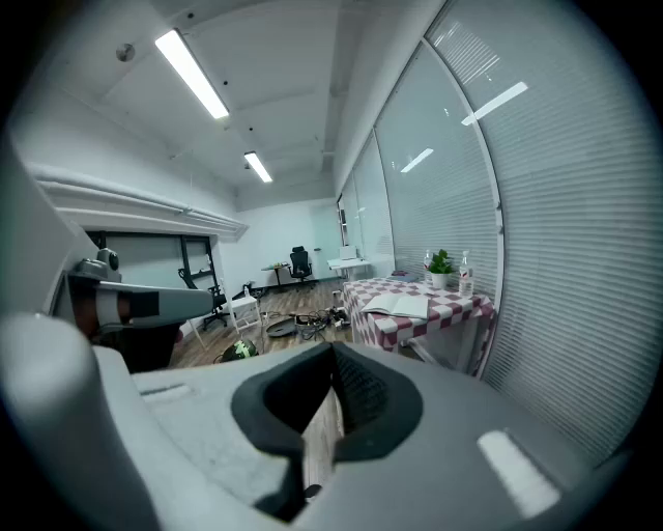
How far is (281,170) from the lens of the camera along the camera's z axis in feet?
12.91

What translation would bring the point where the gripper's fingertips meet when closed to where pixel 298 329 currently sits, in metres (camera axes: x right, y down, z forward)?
(-0.436, 0.765, 1.823)

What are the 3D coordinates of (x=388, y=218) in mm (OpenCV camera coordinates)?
(595, -510, 1578)

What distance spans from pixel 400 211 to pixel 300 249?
3.40 m

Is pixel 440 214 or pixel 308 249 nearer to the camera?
pixel 440 214

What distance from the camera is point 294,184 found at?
4286 millimetres

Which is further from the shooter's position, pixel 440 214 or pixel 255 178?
pixel 255 178

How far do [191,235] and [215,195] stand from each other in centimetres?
124.3

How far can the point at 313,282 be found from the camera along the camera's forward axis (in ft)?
15.13

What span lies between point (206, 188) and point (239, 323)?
315.2cm

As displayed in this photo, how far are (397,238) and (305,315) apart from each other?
1.73 m

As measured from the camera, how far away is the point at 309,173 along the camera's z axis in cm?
429.2

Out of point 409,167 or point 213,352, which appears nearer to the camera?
point 409,167

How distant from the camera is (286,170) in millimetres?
3998

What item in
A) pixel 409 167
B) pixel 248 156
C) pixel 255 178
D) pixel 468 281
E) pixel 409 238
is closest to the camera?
pixel 468 281

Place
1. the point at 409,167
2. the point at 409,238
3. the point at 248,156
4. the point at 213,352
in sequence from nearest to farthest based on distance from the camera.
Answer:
the point at 409,167 < the point at 409,238 < the point at 213,352 < the point at 248,156

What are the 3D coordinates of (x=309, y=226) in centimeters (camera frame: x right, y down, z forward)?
(-68.9, -114.7, 442.9)

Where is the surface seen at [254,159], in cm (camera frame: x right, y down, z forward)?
(-141.4, -192.5, 232.4)

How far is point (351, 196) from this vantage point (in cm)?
287.9

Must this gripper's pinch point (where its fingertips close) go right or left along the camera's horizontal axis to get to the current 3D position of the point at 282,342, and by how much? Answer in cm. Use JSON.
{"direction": "left", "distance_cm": 62.5}

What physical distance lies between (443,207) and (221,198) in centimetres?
474.2

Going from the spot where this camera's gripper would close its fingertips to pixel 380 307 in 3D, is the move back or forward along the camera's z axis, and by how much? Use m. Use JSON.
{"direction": "forward", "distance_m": 0.565}

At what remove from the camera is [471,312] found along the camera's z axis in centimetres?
58.7

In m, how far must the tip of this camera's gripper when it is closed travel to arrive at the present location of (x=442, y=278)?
0.96

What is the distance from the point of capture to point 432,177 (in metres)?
0.86

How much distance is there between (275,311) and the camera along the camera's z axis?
9.309ft

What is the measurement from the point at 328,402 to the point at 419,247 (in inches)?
55.80
